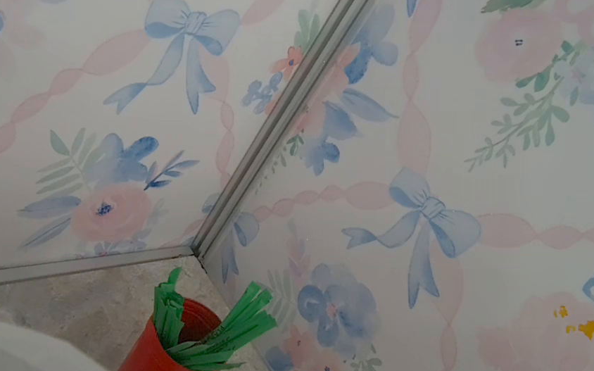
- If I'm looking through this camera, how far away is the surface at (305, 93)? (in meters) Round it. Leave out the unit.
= 0.81
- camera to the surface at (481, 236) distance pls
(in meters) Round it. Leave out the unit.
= 0.66
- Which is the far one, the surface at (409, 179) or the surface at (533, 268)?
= surface at (409, 179)
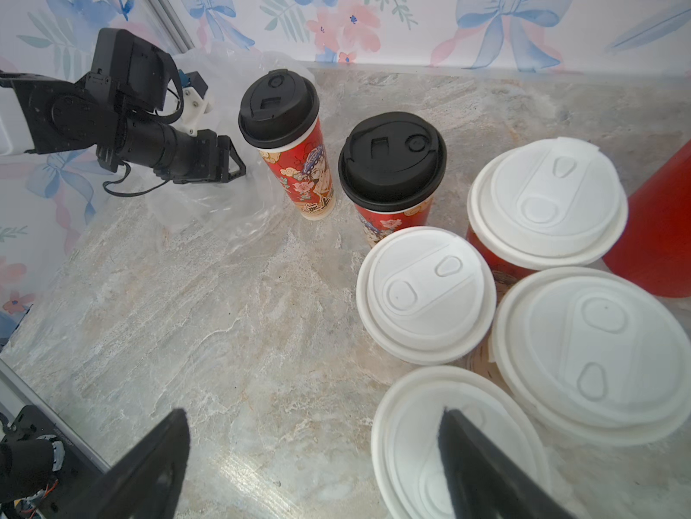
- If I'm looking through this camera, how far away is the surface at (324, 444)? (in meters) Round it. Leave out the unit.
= 0.33
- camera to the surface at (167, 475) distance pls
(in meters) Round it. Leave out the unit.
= 0.08
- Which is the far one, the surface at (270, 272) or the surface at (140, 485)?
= surface at (270, 272)
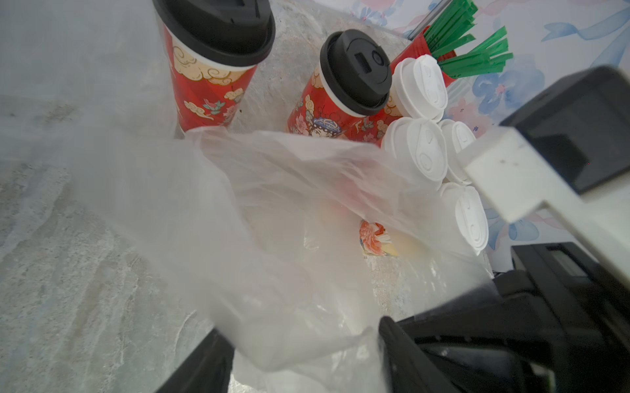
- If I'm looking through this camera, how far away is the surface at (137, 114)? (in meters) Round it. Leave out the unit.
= 0.27
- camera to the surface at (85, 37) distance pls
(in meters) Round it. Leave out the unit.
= 0.26
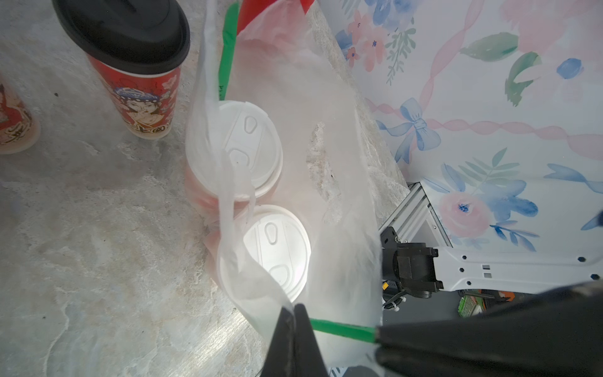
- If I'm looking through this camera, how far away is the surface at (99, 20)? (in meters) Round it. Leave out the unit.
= 0.15
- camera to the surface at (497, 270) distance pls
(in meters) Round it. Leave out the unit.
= 0.29
